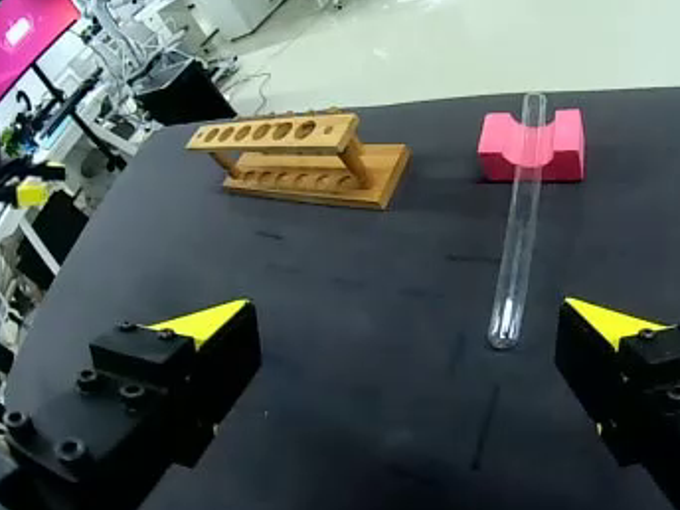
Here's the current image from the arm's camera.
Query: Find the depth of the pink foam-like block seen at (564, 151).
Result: 25.7 cm
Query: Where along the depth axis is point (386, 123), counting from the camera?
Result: 43.1 cm
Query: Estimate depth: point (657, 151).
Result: 24.8 cm
